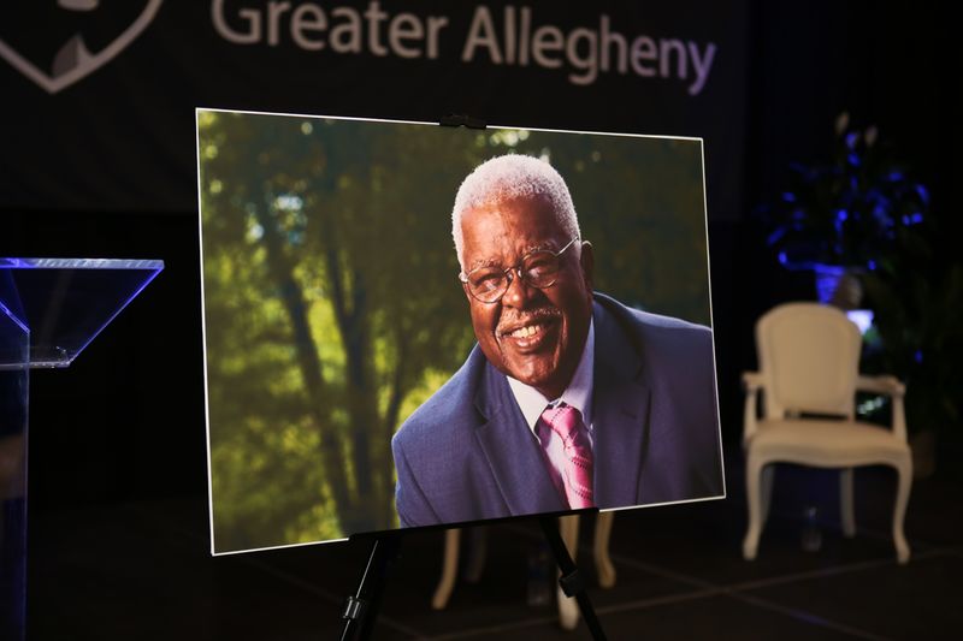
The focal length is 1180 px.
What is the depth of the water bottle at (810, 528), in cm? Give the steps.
Edge pixels: (812, 505), (811, 552)
Actual size ≈ 18.6 cm
Size in pixels = √((812 − 811)² + (552 − 505)²) = 47 px
Distance = focal length × actual size ÷ size in pixels = 1180 × 18.6 ÷ 47 = 467.0 cm
